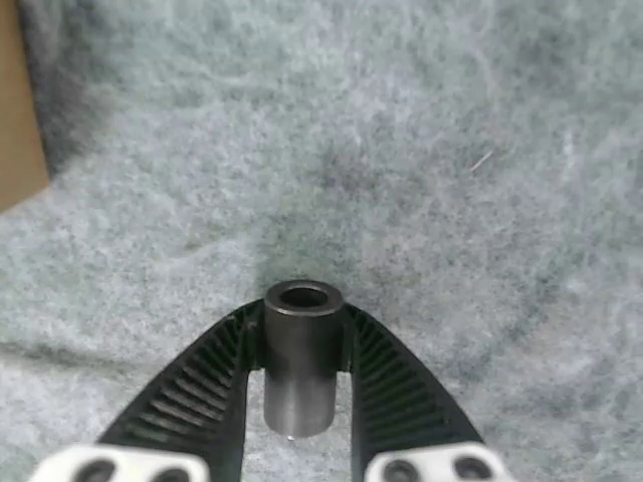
Question: Along whichever side is longest, how long is the upright dark sleeve? (in centimeters) Number only.
Answer: 3.9

Question: how wide the upright dark sleeve is? (in centimeters) Number only.
Answer: 1.9

